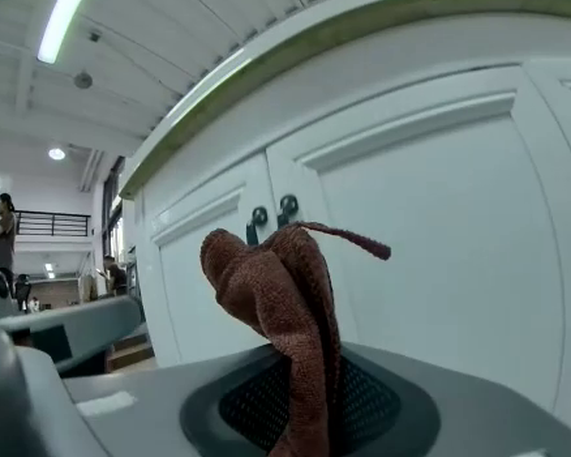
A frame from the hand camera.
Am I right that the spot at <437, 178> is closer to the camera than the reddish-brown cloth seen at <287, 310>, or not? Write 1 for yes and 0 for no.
0

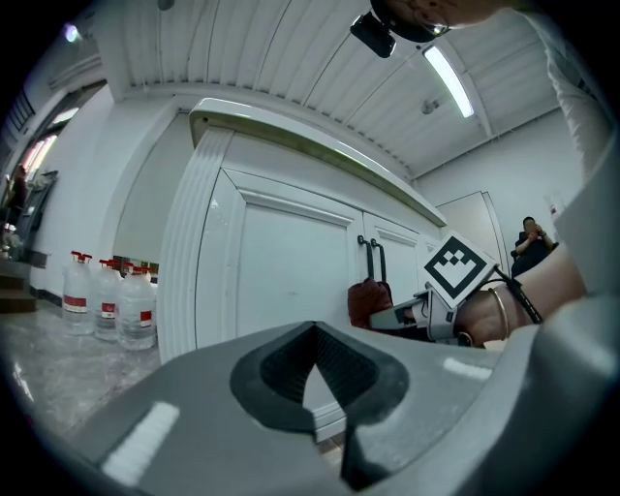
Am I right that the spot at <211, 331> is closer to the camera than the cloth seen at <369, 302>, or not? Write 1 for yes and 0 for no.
1

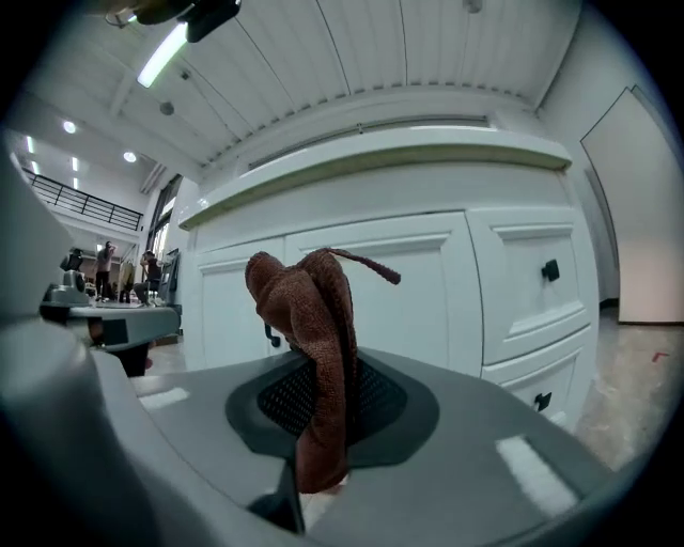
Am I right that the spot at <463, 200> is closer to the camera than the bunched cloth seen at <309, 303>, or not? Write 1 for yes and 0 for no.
0

